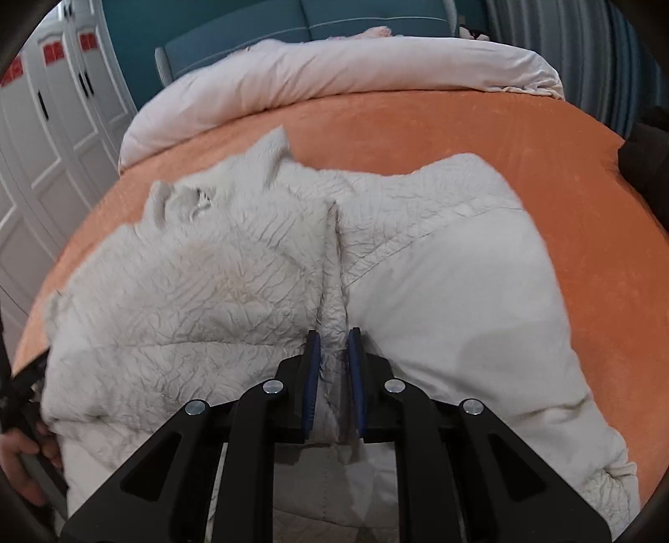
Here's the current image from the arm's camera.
Camera-to-point at (136, 411) range in cm?

It's about 9 centimeters away.

Where along the depth axis is the point at (116, 296), counting from the camera in cm?

Approximately 14 centimeters.

What's the camera's distance to the point at (226, 242) in cm?

15 centimeters from the camera.

